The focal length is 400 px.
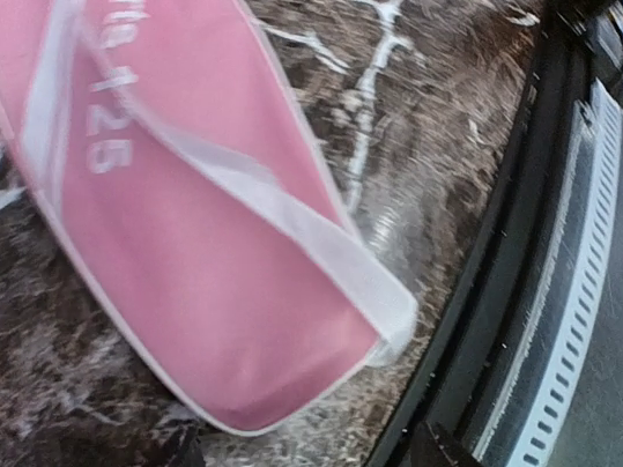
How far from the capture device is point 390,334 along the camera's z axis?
0.146 m

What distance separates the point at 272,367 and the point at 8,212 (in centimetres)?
13.1

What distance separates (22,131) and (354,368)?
16.8 cm

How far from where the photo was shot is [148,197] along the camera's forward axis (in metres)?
0.136

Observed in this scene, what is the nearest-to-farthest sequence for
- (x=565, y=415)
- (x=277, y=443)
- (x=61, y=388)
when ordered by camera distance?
(x=61, y=388) → (x=277, y=443) → (x=565, y=415)

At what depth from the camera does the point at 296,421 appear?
158 millimetres

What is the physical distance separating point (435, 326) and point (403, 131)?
0.342ft

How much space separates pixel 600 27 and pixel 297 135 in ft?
1.493

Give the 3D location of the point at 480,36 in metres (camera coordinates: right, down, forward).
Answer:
(0.127, -0.147, 0.254)

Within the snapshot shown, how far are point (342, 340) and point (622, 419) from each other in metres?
0.270

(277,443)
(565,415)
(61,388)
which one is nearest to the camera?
(61,388)

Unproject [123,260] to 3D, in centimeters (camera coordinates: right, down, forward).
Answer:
(-6.9, 1.0, 13.4)

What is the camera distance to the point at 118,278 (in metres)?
0.133

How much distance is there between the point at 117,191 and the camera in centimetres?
13.5

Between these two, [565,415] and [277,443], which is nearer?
[277,443]

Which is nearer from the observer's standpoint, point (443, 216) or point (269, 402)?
point (269, 402)

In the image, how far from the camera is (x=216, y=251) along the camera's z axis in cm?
13.9

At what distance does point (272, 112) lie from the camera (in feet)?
0.504

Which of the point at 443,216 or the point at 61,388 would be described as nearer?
the point at 61,388

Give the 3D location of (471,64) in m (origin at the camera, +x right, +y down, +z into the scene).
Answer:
(0.110, -0.116, 0.241)

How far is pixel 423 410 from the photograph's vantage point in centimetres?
17.7

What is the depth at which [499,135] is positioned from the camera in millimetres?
233

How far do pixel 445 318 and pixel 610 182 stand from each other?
21.9 cm
